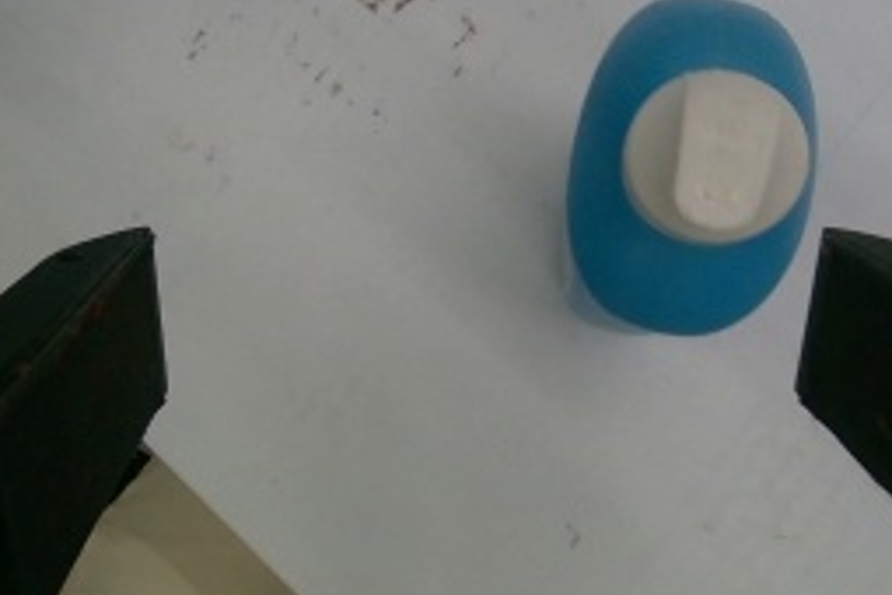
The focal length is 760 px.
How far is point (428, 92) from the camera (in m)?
0.348
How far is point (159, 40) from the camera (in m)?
0.376
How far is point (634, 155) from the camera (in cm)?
14.4
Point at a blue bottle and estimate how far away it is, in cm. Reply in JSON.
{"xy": [694, 141], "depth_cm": 13.4}
